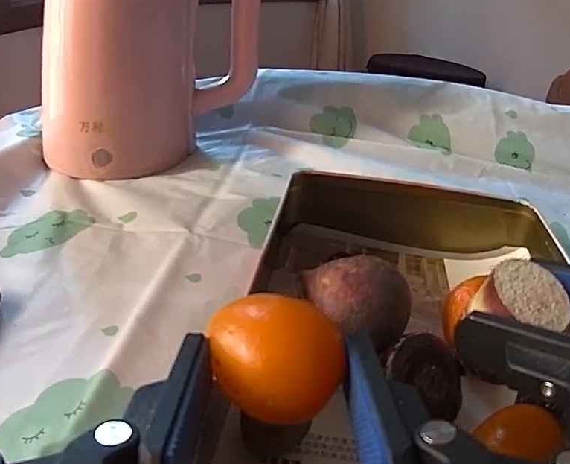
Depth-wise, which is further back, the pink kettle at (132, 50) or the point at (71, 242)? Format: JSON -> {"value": "pink kettle at (132, 50)"}
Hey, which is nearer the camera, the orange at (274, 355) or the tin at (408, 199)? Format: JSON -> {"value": "orange"}
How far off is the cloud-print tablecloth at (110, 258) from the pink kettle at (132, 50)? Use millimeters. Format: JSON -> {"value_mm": 165}
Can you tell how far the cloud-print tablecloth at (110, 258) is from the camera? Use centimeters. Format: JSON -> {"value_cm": 25.3}
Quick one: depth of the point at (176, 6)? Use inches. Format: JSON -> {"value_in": 12.6}
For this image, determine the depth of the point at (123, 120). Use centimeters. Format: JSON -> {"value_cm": 33.1}
